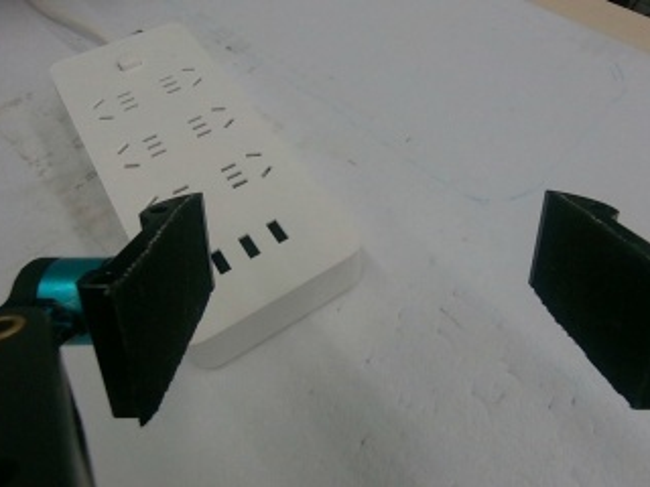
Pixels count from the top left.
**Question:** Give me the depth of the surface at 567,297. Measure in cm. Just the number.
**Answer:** 9.7

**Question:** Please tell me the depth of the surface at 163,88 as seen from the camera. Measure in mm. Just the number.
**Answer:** 252

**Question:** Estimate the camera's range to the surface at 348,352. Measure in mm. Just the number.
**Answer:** 194

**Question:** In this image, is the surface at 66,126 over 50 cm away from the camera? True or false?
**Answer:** false

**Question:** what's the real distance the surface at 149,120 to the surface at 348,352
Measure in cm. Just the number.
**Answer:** 16.0

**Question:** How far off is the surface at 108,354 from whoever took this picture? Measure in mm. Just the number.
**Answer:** 75

